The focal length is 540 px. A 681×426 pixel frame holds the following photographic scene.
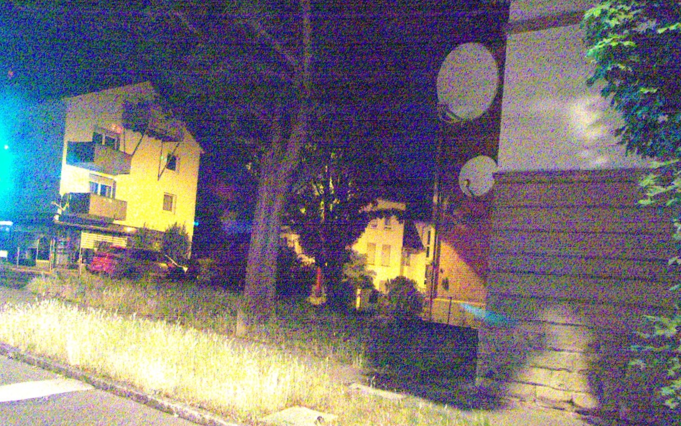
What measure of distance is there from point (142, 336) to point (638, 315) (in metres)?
6.54

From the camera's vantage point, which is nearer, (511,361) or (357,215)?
(511,361)

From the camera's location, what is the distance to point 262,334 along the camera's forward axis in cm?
977

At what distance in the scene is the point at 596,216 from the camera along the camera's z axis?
6988 millimetres

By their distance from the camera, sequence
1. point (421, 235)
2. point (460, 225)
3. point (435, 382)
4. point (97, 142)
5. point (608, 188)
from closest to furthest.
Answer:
point (608, 188), point (435, 382), point (460, 225), point (97, 142), point (421, 235)

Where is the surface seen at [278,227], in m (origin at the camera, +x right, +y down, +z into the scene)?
(-1.41, 0.32, 12.07)

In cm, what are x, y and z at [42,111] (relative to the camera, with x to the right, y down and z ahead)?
(-1700, -556, 2987)

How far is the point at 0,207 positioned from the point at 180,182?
1108 cm

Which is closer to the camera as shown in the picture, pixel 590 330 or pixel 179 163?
pixel 590 330

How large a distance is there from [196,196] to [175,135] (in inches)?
222

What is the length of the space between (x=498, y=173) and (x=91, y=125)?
27946 mm

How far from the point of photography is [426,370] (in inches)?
315

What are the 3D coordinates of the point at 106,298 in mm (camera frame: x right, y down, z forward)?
(-5318, 1844, 11653)

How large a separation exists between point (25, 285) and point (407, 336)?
983 centimetres

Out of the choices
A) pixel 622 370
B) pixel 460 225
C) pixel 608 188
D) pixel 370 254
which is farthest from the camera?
pixel 370 254

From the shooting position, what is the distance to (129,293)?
40.9 ft

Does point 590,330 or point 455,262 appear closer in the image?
point 590,330

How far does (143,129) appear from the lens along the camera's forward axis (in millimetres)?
32428

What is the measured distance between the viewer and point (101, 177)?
30938 millimetres

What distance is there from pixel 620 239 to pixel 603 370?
1556mm

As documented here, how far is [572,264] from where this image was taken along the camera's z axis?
7.03 meters

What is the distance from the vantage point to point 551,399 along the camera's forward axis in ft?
22.5

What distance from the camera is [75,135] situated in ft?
95.8
